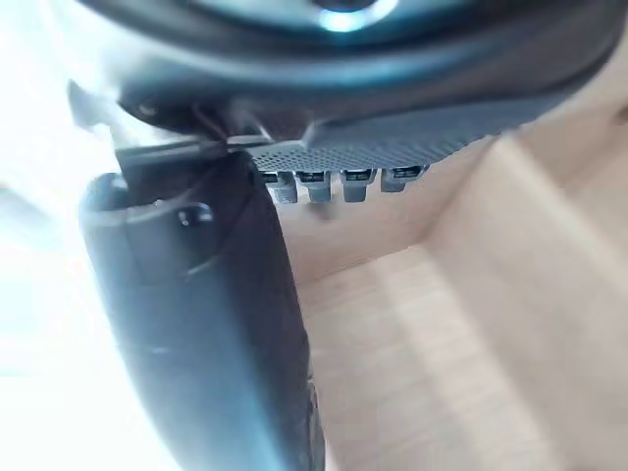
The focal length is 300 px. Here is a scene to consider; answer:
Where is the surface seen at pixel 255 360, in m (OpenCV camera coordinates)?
(-0.014, 0.027, 0.065)

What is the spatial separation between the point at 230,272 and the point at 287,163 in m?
0.034

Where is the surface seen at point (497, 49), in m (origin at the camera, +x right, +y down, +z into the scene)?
(0.027, -0.029, 0.045)

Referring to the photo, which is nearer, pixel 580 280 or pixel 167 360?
pixel 167 360

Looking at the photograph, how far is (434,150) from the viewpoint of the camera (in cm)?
7.2

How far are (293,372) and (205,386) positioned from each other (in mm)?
24

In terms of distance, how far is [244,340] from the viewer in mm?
62

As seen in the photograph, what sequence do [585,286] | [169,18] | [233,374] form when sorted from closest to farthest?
[169,18] → [233,374] → [585,286]

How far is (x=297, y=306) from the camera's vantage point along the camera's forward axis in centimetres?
8.2

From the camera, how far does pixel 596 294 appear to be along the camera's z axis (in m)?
0.336

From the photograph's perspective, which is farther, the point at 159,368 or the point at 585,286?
the point at 585,286

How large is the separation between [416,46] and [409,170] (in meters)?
0.057

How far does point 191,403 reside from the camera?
6.2 cm

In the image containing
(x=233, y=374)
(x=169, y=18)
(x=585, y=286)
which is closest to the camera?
(x=169, y=18)

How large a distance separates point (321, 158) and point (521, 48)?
4.3 cm

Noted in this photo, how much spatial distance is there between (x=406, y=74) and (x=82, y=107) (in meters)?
0.053

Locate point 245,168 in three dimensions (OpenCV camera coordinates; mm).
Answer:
(-16, -15, 64)

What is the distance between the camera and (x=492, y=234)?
1.514ft

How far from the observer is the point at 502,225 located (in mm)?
435

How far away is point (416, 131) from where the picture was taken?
0.202 feet

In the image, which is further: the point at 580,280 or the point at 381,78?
the point at 580,280

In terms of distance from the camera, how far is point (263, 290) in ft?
0.215

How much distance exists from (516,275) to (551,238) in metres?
0.095
